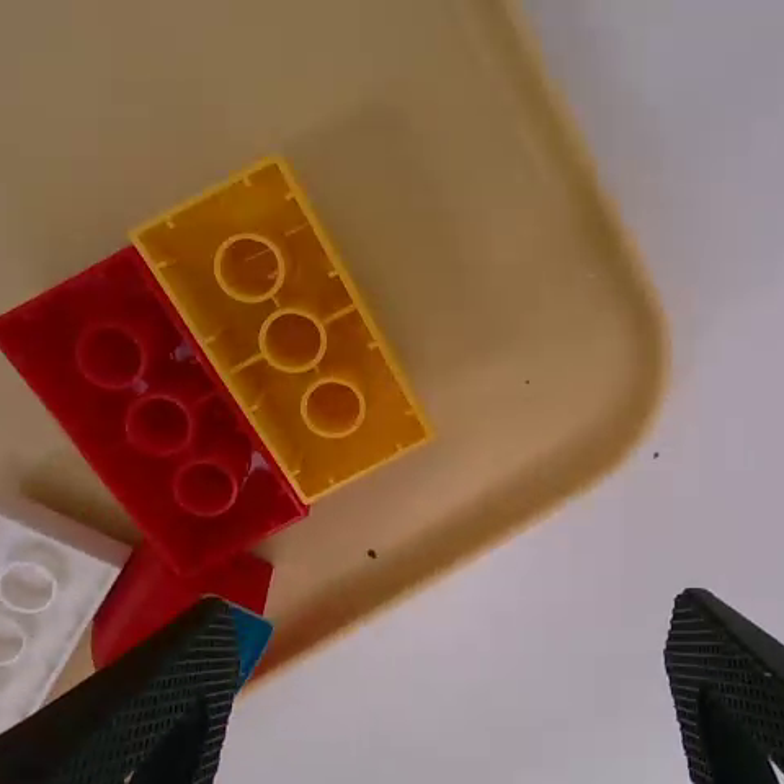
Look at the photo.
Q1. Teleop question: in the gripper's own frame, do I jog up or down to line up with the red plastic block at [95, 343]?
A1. Go up.

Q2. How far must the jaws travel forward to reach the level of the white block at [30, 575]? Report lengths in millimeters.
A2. 44 mm from the fingertips.

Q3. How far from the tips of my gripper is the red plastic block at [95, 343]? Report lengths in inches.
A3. Around 3.6 in, I'd say.

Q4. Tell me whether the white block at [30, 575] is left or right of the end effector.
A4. From what I can see, left.

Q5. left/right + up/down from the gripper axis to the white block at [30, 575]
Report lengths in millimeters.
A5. The gripper should go 99 mm left and 29 mm down.

